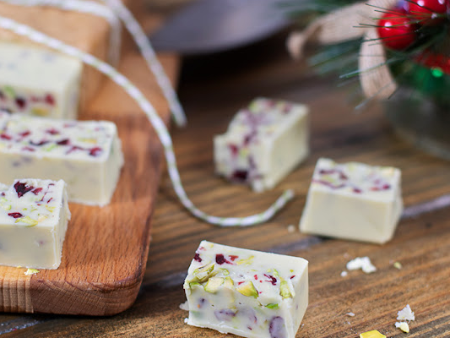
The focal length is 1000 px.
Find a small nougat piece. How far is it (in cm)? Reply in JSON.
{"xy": [246, 292], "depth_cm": 28.8}
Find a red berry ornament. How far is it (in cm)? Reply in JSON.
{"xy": [396, 29], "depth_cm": 32.9}
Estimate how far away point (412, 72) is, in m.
0.37
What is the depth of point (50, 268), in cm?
30.7
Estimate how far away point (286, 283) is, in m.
0.29
